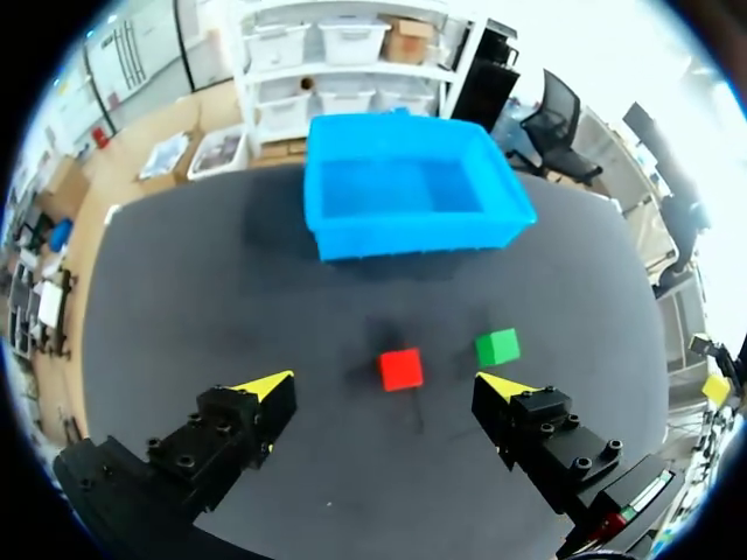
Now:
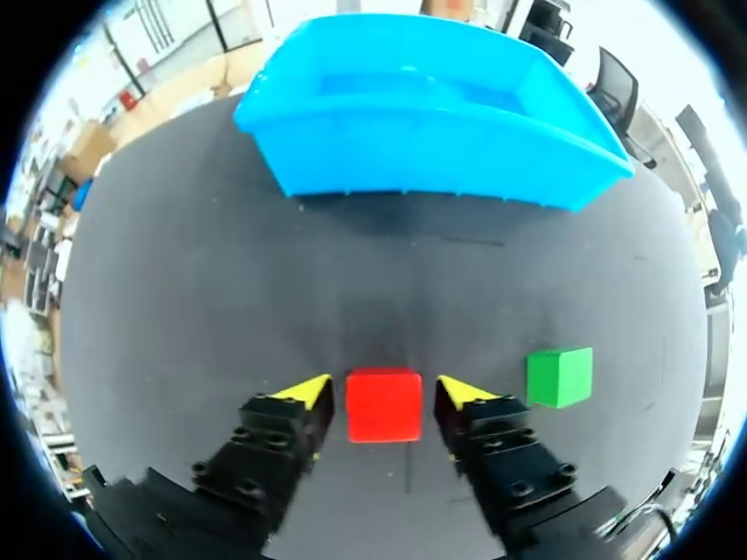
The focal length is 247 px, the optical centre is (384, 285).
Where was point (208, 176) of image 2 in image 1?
[254, 243]
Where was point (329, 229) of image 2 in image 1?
[352, 280]
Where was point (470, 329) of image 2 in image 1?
[438, 328]
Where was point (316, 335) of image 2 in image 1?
[354, 341]
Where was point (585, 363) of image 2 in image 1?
[510, 337]
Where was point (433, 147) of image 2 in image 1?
[409, 232]
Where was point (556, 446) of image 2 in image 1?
hidden
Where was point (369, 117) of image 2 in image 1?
[379, 223]
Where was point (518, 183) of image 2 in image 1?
[459, 241]
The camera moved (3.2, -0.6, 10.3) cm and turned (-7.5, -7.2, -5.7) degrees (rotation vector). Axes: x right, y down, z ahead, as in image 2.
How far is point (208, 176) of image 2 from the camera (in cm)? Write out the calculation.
Match in image 1: (254, 243)
Lens distortion: too large to triangulate
Estimated depth ~ 14.0 cm
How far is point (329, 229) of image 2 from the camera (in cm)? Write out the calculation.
Match in image 1: (352, 280)
Lens distortion: small
With the camera's turn undone = (352, 280) rotated by (7.5, 7.2, 5.7) degrees = (385, 246)
Disparity in x = 385 - 329 = 56 px
Pixels from centre = 385 - 384 = 1 px
Depth = (focal length * move right - pixels from centre * move ahead) / disparity = (247 * 3.2 - 1 * 10.3) / 56 = (790.4 - 10.3) / 56 = 780.1 / 56 = 13.9 cm
